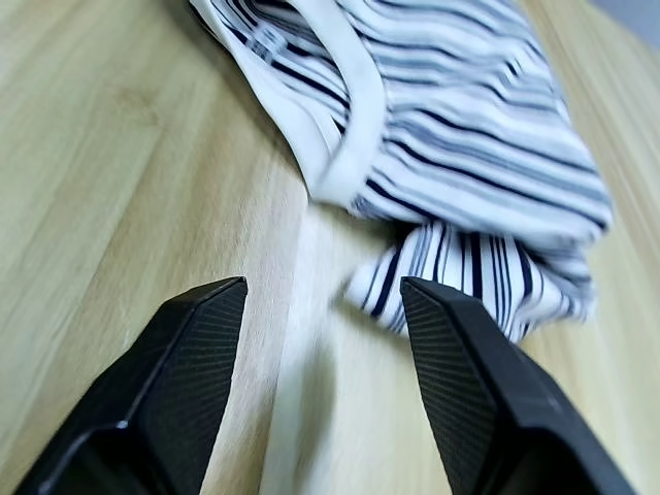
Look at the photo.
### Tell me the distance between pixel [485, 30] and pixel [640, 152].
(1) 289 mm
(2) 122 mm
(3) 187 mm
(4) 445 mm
(1)

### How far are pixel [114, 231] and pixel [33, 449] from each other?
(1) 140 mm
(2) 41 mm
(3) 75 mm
(3)

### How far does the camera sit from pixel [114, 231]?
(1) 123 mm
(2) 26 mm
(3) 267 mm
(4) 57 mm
(1)

